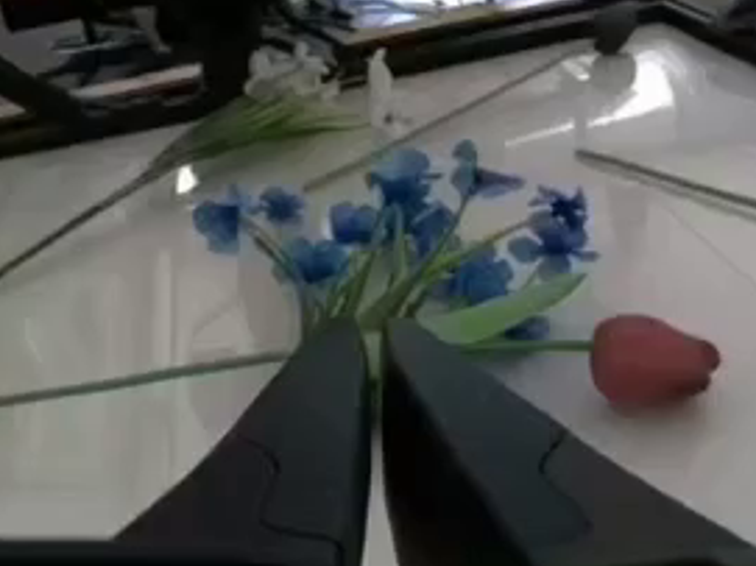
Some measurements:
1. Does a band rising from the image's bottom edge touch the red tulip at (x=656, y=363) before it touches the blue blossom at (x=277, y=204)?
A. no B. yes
B
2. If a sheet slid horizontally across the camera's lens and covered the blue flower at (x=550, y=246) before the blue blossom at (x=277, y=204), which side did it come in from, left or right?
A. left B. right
B
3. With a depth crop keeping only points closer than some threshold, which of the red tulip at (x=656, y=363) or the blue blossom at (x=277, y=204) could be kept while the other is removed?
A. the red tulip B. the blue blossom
A
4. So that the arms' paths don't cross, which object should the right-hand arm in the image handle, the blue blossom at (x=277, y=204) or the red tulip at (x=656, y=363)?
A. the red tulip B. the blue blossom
A
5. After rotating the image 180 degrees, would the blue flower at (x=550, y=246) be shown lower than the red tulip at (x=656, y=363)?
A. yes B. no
A
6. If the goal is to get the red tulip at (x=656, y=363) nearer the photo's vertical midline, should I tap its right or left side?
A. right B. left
A
